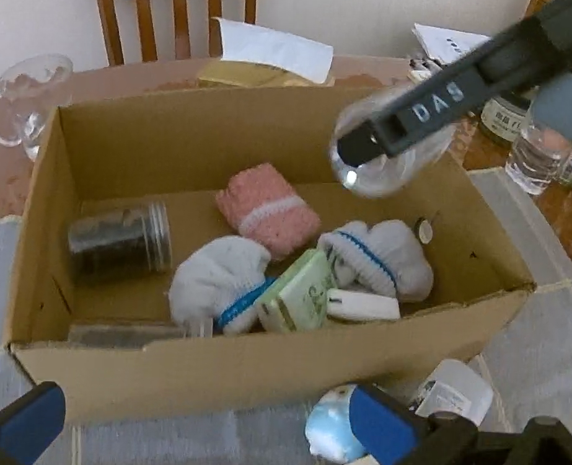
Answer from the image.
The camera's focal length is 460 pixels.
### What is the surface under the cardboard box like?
The box sits on a greyish cloth covering a brown table.

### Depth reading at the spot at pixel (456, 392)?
23.6 cm.

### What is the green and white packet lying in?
The open cardboard box

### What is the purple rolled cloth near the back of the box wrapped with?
The rolled cloth is pink, not purple, and it has a pale band around it.

